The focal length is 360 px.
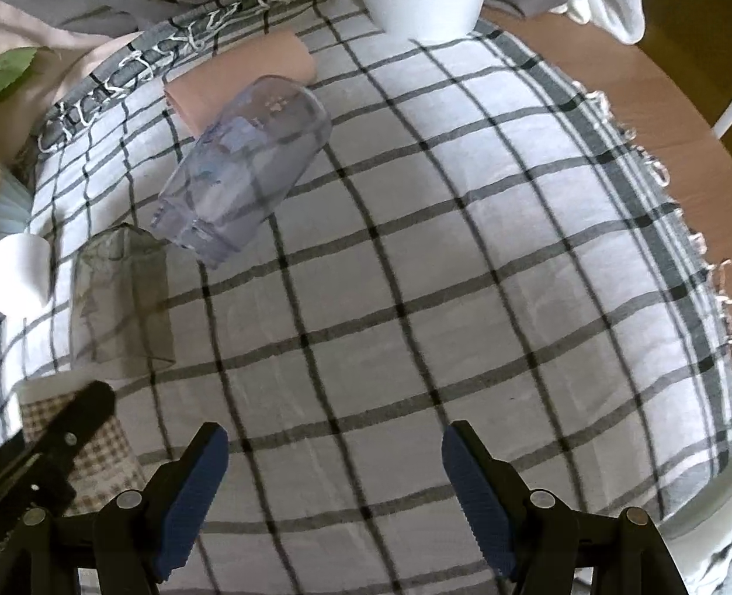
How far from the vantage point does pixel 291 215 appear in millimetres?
232

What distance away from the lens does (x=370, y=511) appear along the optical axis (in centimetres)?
17.2

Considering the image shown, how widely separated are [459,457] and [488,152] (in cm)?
20.6

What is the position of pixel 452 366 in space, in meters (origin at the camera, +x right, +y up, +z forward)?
(0.047, -0.037, 0.190)

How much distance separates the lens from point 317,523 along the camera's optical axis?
172 millimetres

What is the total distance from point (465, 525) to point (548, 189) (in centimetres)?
21.2

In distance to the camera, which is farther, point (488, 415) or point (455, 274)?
point (455, 274)

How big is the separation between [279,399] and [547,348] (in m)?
0.157

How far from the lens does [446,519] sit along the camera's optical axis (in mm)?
165

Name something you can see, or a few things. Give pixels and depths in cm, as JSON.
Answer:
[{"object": "cup", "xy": [102, 456], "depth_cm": 11.7}]

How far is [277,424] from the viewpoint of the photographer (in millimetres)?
192

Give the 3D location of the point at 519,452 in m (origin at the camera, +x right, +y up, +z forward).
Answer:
(0.086, -0.082, 0.171)

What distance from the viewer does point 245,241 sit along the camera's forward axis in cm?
20.5

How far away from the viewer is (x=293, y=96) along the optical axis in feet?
0.615

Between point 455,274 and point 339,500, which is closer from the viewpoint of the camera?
point 339,500

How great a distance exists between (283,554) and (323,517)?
3.7 cm

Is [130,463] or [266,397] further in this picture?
[266,397]

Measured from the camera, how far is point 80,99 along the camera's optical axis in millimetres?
299
